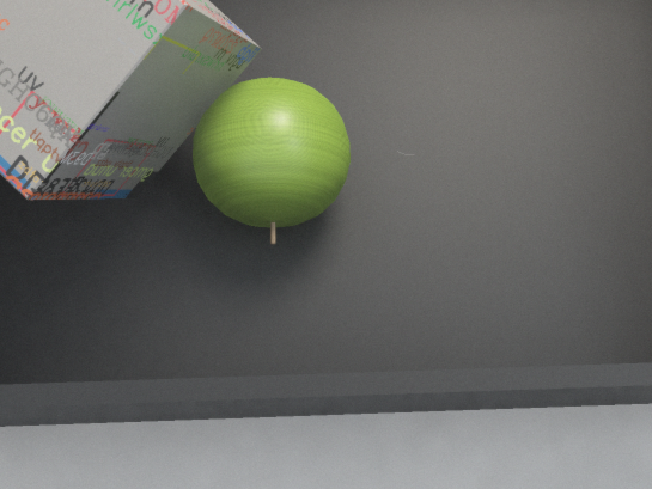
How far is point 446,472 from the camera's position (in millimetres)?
430

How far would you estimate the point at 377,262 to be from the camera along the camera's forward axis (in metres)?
0.45

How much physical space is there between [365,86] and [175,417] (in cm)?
20.1

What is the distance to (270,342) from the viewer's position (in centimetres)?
44.5

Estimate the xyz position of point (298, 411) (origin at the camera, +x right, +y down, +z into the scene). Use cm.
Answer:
(-1.3, 7.7, 40.5)

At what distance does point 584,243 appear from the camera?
45.4 cm

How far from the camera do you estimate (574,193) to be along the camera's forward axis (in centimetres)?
46.0

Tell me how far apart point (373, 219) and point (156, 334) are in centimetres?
12.5

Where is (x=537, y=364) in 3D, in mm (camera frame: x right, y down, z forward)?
(107, 60, 439)

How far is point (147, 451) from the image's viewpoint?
436mm

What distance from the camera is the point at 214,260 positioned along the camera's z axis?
0.46 m

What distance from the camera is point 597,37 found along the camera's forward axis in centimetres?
48.2

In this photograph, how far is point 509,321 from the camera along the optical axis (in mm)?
445

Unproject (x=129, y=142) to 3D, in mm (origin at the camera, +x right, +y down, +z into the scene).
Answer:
(-81, -42, 371)
